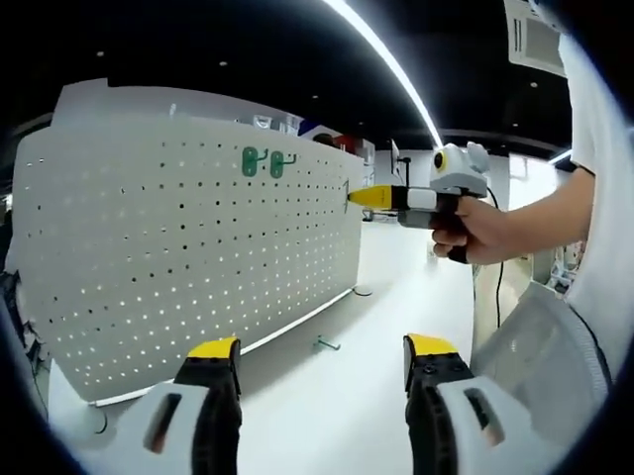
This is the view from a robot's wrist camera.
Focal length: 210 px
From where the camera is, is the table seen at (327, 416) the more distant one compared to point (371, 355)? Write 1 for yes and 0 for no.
0
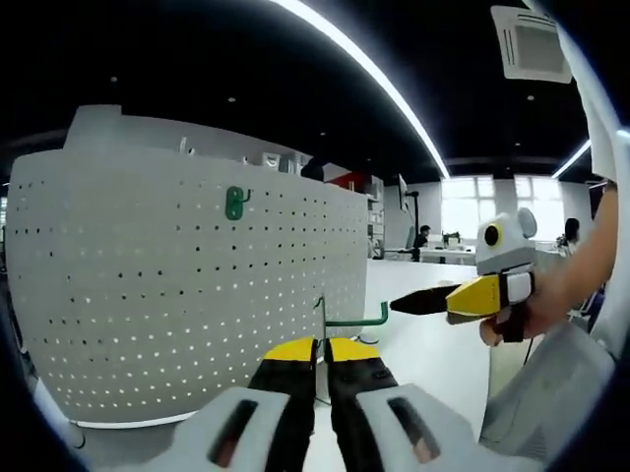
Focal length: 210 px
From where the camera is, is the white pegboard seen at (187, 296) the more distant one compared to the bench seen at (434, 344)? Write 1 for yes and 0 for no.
0
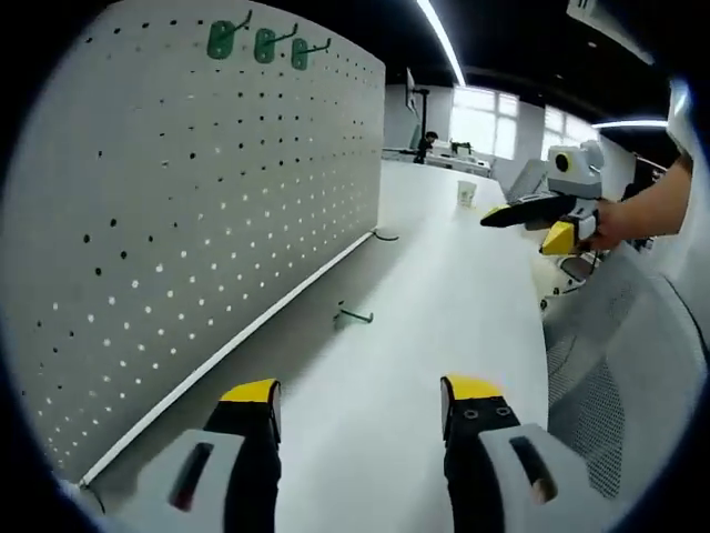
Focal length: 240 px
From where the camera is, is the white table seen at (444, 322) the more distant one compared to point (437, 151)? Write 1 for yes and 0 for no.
0
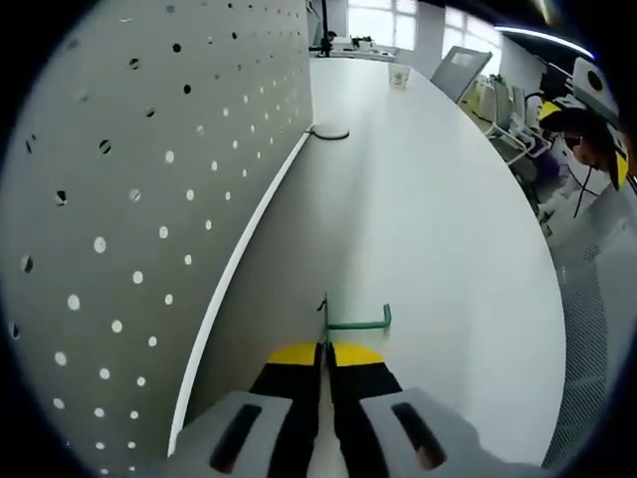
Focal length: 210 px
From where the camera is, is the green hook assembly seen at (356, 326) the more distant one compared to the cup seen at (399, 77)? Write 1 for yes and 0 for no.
0
